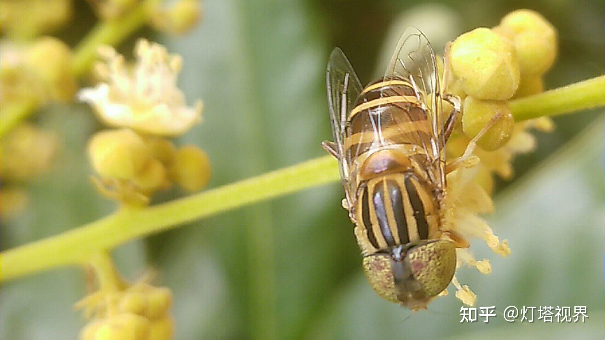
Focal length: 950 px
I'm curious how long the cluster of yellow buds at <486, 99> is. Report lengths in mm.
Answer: 12 millimetres.
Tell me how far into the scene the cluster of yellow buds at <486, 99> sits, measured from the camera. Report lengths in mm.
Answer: It's roughly 38 millimetres from the lens.
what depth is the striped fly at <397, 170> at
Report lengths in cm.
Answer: About 4.0 centimetres.
